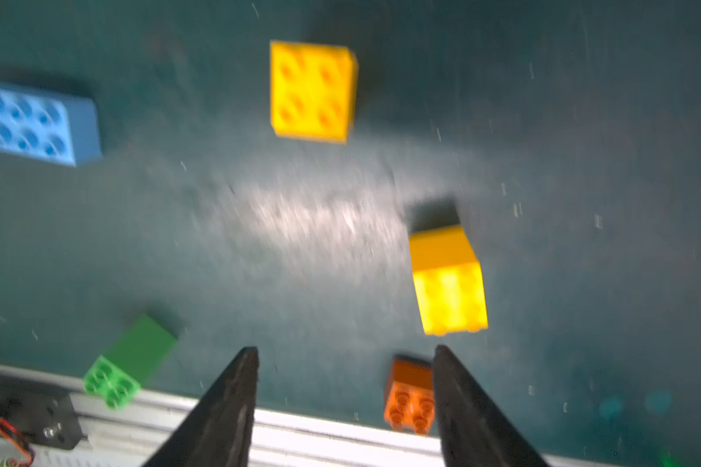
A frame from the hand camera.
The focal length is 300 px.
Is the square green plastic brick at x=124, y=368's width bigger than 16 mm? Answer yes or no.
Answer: yes
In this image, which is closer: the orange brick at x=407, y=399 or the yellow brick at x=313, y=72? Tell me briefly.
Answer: Going with the yellow brick.
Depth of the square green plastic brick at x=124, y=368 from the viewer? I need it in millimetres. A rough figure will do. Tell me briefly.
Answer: Close to 200 mm.
